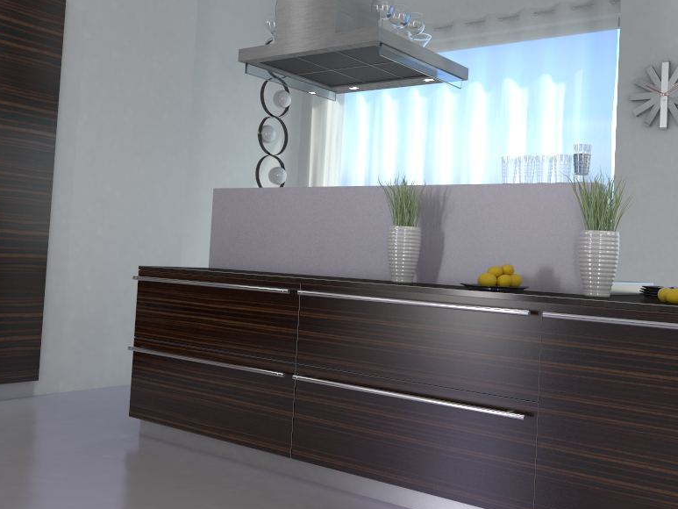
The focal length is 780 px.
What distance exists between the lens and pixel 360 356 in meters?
3.13

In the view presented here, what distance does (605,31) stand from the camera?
19.6ft

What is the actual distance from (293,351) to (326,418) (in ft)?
1.05

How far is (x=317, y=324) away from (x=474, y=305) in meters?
0.77

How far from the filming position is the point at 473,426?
9.20ft

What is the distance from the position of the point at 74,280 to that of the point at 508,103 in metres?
3.76

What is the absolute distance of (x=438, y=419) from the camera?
9.49ft

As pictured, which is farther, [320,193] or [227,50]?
[227,50]

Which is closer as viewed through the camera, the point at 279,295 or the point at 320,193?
the point at 279,295

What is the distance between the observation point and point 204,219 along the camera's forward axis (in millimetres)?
7081

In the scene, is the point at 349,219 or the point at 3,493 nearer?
the point at 3,493

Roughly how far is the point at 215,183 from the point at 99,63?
84.3 inches

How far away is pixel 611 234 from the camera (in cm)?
284

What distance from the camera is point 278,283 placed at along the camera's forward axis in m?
3.42

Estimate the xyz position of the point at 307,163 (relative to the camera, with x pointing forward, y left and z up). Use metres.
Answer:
(7.90, 0.32, 0.92)

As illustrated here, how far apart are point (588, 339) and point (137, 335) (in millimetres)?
2349

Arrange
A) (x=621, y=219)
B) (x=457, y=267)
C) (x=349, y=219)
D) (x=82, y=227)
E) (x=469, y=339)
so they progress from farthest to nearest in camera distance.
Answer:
1. (x=621, y=219)
2. (x=82, y=227)
3. (x=349, y=219)
4. (x=457, y=267)
5. (x=469, y=339)

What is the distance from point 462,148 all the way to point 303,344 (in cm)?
390

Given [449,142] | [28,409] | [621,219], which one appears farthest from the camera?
[449,142]

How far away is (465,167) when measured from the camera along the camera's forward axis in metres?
6.76

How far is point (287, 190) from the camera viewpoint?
4.04 metres

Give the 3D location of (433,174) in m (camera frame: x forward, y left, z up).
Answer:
(6.97, -0.85, 0.72)

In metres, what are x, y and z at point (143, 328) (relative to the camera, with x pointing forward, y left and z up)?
(3.97, 0.98, -0.37)
